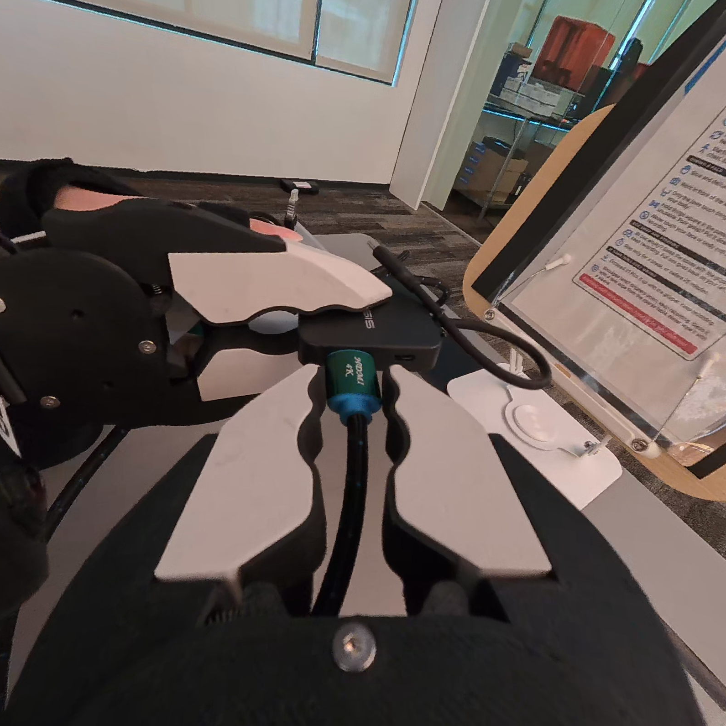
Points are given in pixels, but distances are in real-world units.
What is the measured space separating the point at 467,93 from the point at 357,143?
0.917 meters

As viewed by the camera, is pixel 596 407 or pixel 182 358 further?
pixel 596 407

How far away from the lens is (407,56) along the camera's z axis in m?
2.956

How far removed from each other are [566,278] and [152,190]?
268.8 cm

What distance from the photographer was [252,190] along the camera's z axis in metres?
2.762

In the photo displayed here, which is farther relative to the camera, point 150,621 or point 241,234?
point 241,234

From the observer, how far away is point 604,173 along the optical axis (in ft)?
1.227

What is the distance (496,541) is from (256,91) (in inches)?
123.68

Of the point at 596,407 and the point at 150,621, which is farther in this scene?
the point at 596,407

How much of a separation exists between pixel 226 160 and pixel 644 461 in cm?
304.0

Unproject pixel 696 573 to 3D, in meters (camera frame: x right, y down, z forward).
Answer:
(0.378, 0.241, 0.402)

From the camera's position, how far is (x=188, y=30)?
2.229m

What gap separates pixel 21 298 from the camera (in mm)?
115

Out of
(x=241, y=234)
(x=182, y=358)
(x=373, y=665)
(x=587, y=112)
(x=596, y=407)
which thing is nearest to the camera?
(x=373, y=665)

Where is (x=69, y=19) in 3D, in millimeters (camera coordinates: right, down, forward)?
(-1432, -1655, 1919)

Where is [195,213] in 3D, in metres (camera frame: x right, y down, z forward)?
(-0.055, -0.048, 0.124)

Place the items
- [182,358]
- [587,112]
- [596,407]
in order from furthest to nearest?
1. [587,112]
2. [596,407]
3. [182,358]

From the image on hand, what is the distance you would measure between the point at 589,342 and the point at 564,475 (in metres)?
0.188

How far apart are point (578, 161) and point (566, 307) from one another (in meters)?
0.147

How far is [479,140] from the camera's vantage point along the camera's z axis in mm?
3544

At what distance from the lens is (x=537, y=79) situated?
328.2cm

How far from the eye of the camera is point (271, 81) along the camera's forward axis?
2.562 meters

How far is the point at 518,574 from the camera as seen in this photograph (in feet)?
0.198
